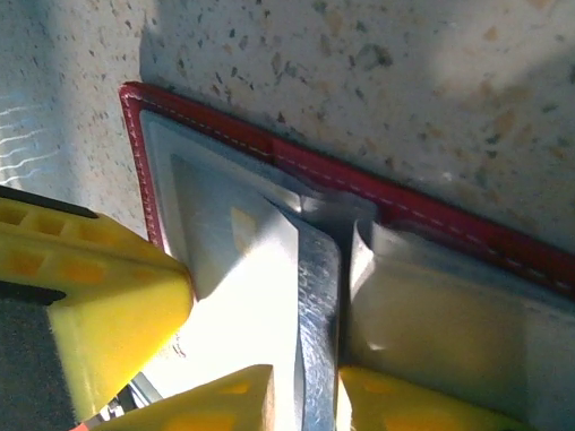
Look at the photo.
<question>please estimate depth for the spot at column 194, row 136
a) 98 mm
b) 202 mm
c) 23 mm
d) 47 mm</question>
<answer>a) 98 mm</answer>
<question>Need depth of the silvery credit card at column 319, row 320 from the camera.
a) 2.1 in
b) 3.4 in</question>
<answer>b) 3.4 in</answer>
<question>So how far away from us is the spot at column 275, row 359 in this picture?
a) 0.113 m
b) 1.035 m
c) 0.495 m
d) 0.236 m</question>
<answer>a) 0.113 m</answer>
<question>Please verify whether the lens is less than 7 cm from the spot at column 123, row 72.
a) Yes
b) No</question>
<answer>b) No</answer>
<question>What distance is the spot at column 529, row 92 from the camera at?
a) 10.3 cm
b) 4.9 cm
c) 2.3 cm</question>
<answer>b) 4.9 cm</answer>
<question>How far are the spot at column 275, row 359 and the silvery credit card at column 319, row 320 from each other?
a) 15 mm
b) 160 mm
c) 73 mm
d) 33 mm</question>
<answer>d) 33 mm</answer>
